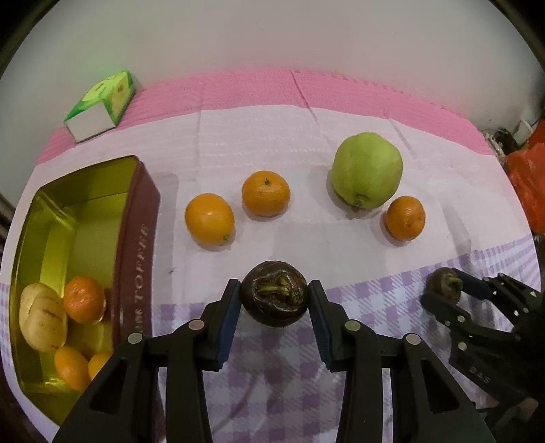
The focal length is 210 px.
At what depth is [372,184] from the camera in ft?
0.485

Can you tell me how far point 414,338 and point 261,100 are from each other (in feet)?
1.039

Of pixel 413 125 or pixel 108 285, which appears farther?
pixel 413 125

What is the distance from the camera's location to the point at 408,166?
0.226 m

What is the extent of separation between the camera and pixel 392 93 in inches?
13.05

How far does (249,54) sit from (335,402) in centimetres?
48.7

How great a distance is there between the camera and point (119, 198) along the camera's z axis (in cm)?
17.3

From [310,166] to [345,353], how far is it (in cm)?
18.1

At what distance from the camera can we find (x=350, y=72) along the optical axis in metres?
0.323

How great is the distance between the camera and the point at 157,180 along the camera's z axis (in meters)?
0.187

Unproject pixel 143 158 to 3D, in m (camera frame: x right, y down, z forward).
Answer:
(-0.152, -0.084, 0.200)

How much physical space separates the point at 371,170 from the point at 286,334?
0.451 feet

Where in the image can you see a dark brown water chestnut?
[274, 297]

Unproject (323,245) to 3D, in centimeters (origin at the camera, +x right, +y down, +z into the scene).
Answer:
(4.1, 1.2, 16.8)

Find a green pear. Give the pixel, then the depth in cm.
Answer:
(367, 169), 14.7 cm

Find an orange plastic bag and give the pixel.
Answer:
(530,177)

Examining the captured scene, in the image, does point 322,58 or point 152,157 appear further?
point 322,58

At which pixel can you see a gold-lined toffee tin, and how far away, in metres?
(136,245), 0.126 metres

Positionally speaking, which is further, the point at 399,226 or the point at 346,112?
the point at 346,112

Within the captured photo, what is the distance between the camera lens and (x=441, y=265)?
0.166 meters

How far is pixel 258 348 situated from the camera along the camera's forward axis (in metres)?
0.128

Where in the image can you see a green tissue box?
(100, 106)

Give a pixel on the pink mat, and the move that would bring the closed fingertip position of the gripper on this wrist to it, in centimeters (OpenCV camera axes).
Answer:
(307, 89), offset (5.7, -27.1, 15.8)
